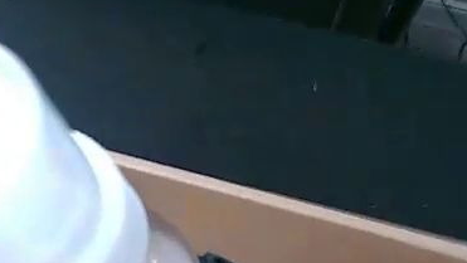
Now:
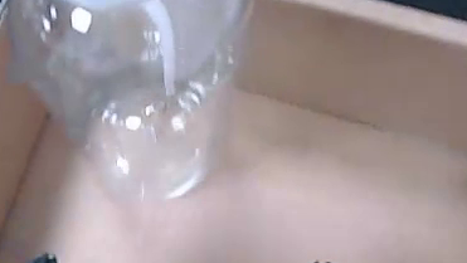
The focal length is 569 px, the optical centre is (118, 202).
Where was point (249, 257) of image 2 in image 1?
out of view
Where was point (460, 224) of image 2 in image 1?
out of view
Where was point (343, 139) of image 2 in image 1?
out of view
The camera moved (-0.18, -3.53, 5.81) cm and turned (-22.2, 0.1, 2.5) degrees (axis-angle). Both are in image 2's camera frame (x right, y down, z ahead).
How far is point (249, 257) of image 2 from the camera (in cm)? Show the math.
Same point in image 1: out of view, so can't triangulate
Depth ≈ 16.9 cm
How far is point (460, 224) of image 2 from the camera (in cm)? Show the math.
Same point in image 1: out of view, so can't triangulate
Depth ≈ 16.5 cm
